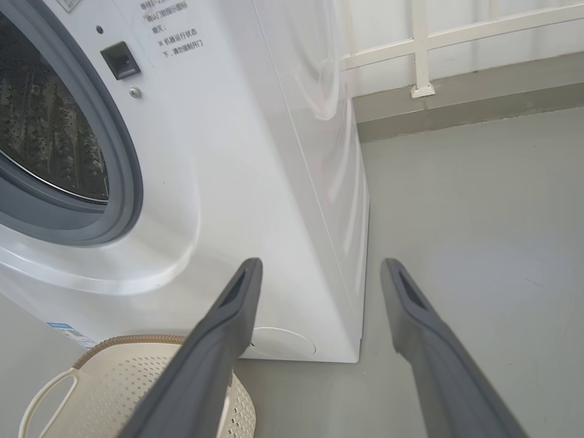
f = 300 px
- If I'm looking through this camera, how far away is point (x=204, y=359)? In centimeters, please.
- 6.6 cm
- Judging from the image, how far is point (x=204, y=359) from the white railing at (x=421, y=55)? In centimeters, please.
- 100.8 cm
- Can you tell how far the white railing at (x=421, y=55) is from the camera? In centimeters, please.
- 83.6 cm
